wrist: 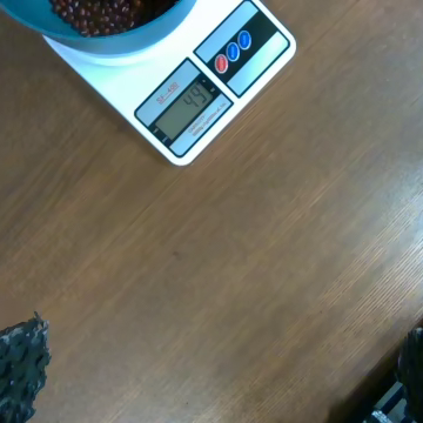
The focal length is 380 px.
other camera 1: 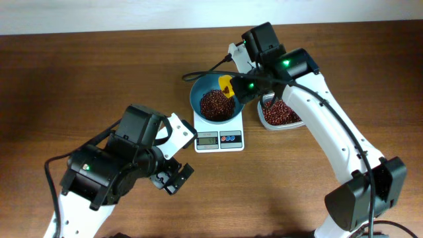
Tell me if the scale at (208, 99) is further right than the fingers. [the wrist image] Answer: no
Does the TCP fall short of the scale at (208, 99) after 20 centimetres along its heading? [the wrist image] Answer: yes
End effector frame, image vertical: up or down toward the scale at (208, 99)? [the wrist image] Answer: up
